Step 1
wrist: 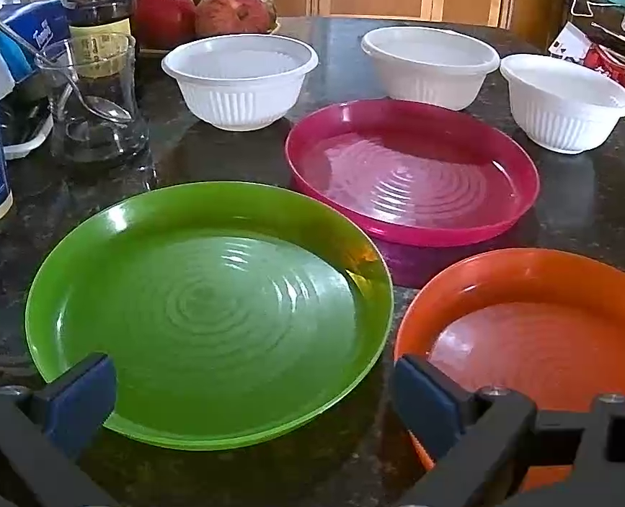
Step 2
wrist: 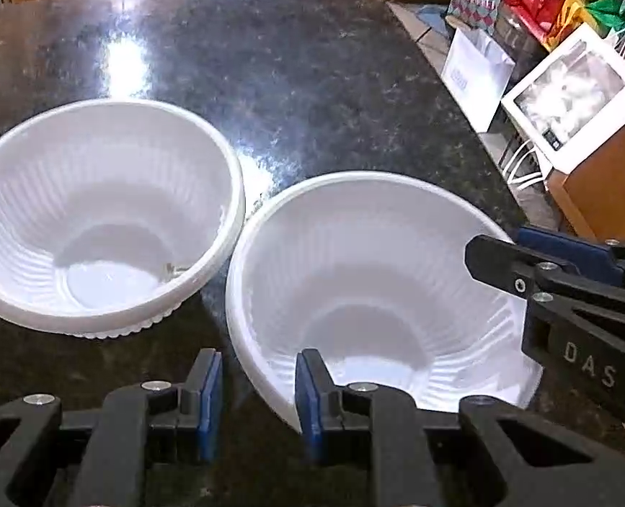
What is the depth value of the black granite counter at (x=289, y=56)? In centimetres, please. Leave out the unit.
40.8
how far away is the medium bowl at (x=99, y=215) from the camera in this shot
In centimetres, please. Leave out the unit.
27.3
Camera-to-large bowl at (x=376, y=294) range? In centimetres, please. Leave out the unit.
26.1
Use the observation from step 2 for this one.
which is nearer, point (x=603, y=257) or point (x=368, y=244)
point (x=603, y=257)
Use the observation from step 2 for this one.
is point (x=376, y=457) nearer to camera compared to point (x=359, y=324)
yes
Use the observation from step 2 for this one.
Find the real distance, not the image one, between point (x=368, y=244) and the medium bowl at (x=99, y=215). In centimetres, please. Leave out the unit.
14.3
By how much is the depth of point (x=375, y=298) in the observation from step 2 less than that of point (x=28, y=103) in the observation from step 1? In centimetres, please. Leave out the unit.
14.5
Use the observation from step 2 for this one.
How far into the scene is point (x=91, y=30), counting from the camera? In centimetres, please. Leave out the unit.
40.0
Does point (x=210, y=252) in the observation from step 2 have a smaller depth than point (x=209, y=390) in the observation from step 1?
yes
